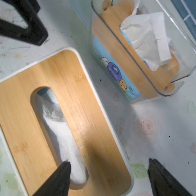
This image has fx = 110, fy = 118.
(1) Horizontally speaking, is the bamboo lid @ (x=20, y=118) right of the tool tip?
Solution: No
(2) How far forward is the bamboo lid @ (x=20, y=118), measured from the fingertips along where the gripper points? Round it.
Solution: About 5 centimeters
